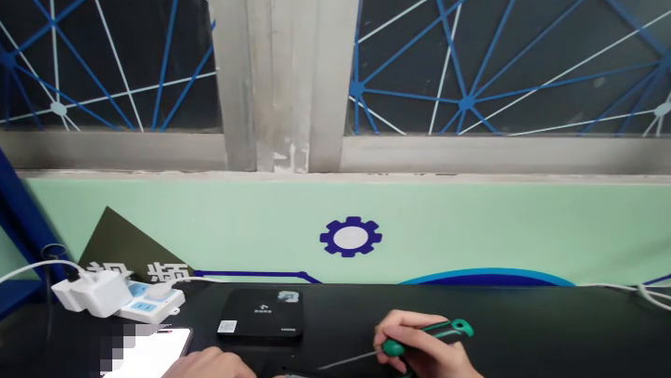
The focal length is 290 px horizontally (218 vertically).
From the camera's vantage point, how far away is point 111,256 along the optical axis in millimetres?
420

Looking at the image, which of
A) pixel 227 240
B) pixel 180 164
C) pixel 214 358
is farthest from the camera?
pixel 180 164

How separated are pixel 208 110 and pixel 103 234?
304mm

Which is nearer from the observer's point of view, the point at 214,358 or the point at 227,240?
the point at 214,358

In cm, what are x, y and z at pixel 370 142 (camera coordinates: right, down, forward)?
(5.2, -9.3, 52.4)

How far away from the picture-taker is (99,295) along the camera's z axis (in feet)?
0.98

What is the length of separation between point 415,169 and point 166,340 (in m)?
0.51

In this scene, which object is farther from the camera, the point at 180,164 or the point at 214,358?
the point at 180,164

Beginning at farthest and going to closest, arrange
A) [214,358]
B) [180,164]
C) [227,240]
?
[180,164], [227,240], [214,358]

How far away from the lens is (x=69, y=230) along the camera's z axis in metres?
0.39

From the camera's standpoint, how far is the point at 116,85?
44.5cm

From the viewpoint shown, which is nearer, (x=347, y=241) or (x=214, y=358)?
(x=214, y=358)

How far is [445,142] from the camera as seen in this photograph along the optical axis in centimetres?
54.4

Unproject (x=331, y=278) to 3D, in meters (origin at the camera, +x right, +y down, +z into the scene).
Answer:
(-0.007, 0.199, 0.474)

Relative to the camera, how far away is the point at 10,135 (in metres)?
0.43

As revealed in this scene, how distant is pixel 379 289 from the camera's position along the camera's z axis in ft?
1.61

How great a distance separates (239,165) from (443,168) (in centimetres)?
35.4

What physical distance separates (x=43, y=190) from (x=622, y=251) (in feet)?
3.02

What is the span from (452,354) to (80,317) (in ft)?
1.55

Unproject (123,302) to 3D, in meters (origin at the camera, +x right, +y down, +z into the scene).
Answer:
(-0.289, 0.199, 0.331)

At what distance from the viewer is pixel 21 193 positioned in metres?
0.34

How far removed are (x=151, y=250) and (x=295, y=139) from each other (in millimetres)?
322

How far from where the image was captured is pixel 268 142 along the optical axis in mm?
447
